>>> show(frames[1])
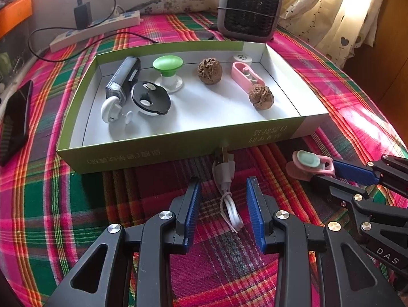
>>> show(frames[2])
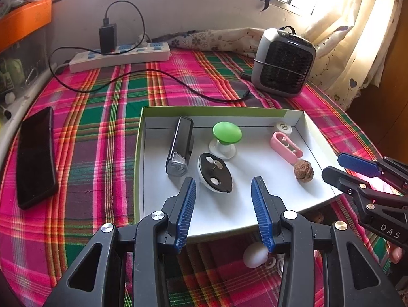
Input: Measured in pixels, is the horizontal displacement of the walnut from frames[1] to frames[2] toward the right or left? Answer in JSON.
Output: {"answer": "right"}
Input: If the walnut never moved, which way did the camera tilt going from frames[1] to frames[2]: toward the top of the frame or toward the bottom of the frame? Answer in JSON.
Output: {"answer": "toward the top of the frame"}
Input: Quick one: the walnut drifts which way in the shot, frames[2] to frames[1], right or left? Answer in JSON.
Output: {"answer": "left"}
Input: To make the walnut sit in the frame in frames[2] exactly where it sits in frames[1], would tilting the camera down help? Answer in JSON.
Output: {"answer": "yes"}
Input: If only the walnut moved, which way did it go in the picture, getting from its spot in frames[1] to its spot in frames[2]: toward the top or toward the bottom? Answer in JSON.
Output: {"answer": "toward the bottom"}
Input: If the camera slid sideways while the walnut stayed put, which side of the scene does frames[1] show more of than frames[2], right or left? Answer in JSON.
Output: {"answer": "right"}
